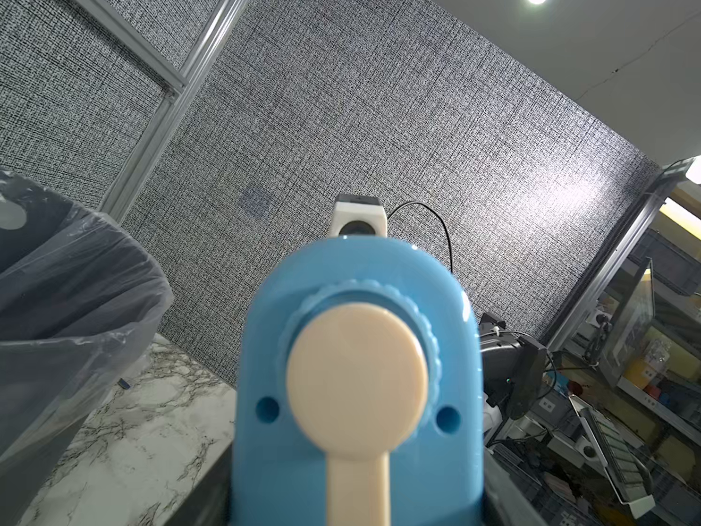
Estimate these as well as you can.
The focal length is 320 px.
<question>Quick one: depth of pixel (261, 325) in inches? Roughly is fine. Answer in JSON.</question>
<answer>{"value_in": 3}</answer>
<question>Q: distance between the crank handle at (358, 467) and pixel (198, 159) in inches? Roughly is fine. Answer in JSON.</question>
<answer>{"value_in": 31}</answer>
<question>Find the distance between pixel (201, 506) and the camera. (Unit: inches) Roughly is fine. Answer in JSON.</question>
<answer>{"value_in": 3}</answer>
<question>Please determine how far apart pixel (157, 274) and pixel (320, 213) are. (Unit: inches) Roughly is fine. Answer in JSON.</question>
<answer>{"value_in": 19}</answer>
